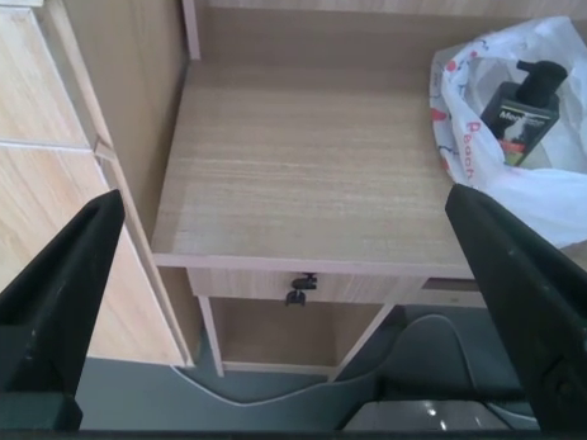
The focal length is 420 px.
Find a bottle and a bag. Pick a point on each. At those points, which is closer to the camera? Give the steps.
Bottle: pixel (521, 110), depth ≈ 44.3 cm
Bag: pixel (562, 193), depth ≈ 39.7 cm
Comparison: 39.7 < 44.3
Closer: bag
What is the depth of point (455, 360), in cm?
109.2
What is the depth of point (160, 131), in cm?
54.5
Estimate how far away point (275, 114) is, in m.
0.563
